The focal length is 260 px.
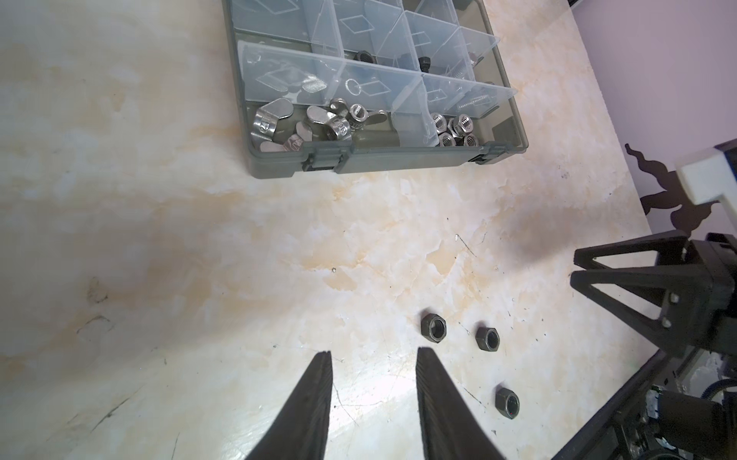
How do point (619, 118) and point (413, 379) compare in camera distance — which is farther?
point (619, 118)

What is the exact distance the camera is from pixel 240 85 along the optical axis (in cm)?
16.3

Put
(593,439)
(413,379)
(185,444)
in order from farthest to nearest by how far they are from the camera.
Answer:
(593,439)
(413,379)
(185,444)

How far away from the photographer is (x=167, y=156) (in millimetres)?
178

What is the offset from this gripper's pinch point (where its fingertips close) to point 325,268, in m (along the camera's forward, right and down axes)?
(0.117, -0.037, -0.013)

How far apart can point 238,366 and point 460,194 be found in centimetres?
26.0

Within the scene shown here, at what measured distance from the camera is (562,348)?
32.1 centimetres

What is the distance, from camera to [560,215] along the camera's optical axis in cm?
38.3

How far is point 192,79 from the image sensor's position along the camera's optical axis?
0.197 meters

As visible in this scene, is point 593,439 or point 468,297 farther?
point 593,439

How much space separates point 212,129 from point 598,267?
371mm

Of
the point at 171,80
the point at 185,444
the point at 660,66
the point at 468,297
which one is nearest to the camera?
the point at 185,444

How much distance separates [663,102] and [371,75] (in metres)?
0.705

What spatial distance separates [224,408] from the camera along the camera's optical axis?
0.163 meters

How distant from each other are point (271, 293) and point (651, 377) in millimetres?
555

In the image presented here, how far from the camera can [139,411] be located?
0.146 metres

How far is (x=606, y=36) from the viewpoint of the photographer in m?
0.595

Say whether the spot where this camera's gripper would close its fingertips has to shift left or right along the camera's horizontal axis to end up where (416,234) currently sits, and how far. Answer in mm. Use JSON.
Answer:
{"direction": "right", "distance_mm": 46}

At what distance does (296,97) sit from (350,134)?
52 mm

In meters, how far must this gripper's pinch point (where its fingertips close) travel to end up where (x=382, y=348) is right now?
0.134

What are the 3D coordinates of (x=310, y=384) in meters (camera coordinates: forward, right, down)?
(0.073, -0.017, 0.044)

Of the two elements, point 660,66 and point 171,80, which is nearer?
point 171,80

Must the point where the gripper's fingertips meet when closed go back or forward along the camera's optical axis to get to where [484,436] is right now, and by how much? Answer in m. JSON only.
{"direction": "back", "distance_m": 0.035}

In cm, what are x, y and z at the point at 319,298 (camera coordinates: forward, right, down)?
(20.4, -4.1, 5.8)

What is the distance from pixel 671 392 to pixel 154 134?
2.142 ft

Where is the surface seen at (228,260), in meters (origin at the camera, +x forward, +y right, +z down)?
(0.182, -0.101, 0.027)

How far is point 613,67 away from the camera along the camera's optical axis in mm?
593
